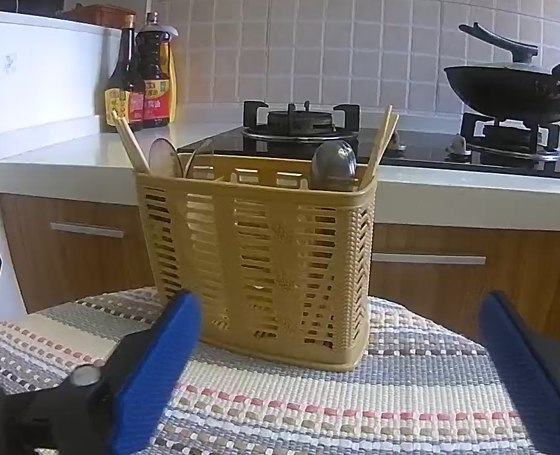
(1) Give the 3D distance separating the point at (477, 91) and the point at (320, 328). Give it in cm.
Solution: 53.6cm
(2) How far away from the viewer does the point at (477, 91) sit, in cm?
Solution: 58.4cm
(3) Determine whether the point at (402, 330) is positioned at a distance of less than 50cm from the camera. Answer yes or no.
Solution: Yes
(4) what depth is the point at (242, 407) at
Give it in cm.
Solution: 25.3cm
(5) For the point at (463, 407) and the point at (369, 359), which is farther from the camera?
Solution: The point at (369, 359)
